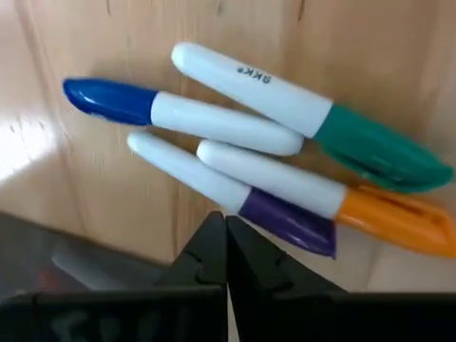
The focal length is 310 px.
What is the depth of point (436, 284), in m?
0.110
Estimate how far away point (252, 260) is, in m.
0.072
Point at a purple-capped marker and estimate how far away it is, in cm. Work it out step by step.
Position in the image: (236, 200)
Edges: (127, 143), (335, 243)
Size in pixels = sqrt((335 - 127)^2 + (243 - 143)^2) = 231 px
Physical size: about 8.5 cm
Distance = focal length * physical size / size in pixels = 310 * 8.5 / 231 = 11.4 cm
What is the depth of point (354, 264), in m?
0.119
